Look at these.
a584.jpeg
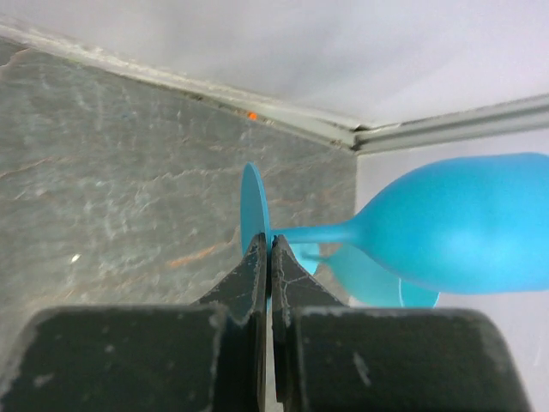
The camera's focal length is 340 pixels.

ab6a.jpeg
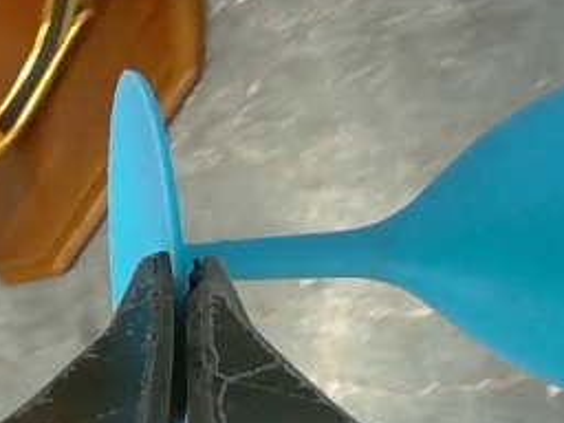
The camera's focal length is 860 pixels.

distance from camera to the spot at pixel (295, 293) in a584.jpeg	0.084 metres.
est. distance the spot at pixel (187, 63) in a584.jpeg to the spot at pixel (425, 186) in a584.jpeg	0.235 metres.
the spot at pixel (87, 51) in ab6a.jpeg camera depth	0.450 metres.
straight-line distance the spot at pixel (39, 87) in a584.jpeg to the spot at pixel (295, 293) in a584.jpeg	0.283 metres.
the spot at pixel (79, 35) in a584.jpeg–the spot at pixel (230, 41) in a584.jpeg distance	0.114 metres.
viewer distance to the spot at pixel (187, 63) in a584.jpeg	0.300 metres.
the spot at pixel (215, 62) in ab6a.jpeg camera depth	0.439 metres.
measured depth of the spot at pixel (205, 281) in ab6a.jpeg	0.130 metres.
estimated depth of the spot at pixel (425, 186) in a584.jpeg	0.170 metres.
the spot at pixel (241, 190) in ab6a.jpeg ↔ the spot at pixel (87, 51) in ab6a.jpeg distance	0.111 metres.
